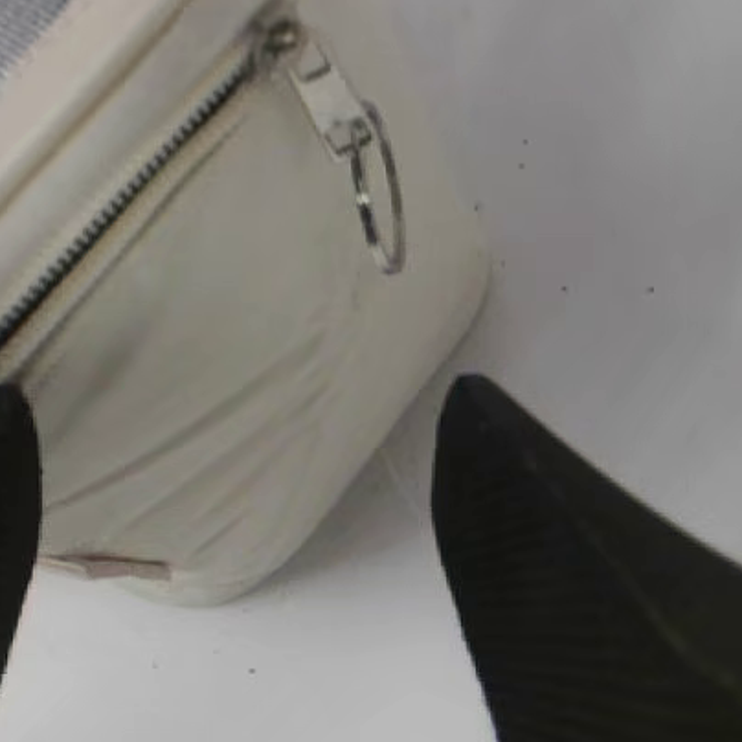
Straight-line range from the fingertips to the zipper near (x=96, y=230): 4 cm.
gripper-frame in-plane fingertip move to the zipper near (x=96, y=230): Left by 2 cm and up by 3 cm.
